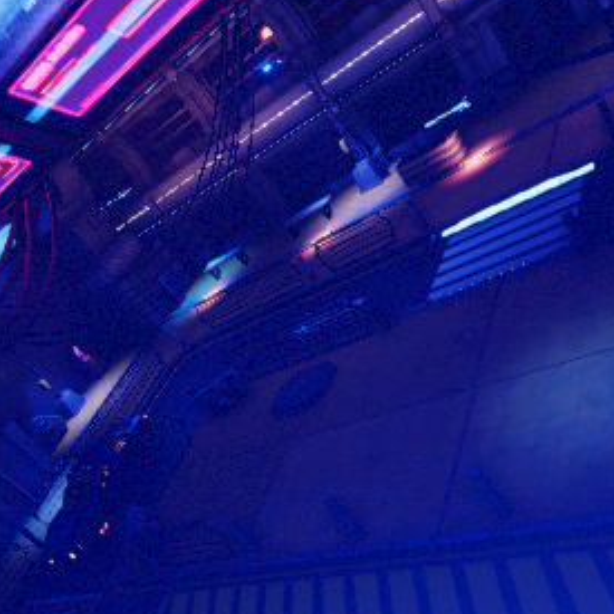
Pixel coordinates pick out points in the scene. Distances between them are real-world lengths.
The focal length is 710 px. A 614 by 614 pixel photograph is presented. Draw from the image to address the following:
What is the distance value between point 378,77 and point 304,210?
5.58 metres

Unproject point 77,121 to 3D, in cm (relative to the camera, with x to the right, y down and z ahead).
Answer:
(-301, -229, 948)

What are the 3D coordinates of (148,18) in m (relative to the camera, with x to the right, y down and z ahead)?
(-1.75, -2.97, 8.14)

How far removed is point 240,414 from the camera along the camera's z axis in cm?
2075

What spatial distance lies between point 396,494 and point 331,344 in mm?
7596

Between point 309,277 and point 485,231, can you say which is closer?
point 485,231

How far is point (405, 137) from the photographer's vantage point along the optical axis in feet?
99.4

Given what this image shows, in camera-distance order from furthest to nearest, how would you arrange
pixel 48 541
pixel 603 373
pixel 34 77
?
pixel 48 541 → pixel 603 373 → pixel 34 77

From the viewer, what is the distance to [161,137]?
33597 mm

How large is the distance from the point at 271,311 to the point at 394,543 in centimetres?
1481

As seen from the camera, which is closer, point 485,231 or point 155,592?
point 155,592

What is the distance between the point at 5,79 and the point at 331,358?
13.1m

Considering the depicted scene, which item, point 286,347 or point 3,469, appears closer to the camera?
point 286,347

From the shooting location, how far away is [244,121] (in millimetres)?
31193

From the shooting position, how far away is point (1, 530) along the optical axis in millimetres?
23843

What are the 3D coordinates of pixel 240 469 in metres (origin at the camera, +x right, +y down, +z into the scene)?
(-1.79, 4.33, 18.05)

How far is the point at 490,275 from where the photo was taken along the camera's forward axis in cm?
1879

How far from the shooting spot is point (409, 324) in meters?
18.8

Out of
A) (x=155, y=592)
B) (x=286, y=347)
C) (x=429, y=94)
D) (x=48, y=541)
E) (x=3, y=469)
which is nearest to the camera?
(x=155, y=592)

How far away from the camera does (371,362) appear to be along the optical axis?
18.4m

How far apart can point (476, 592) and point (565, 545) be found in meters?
1.49

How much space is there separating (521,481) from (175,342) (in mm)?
20594

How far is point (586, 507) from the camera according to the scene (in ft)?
35.5
